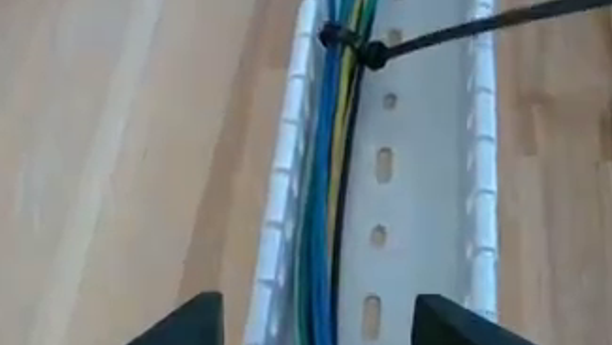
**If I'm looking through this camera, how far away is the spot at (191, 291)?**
About 18.9 cm.

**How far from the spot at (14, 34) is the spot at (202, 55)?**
About 8.5 cm.

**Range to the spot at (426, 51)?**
About 22.6 cm.

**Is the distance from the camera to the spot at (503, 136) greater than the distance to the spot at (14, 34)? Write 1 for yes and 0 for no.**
0

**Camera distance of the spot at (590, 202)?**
About 19.2 cm.

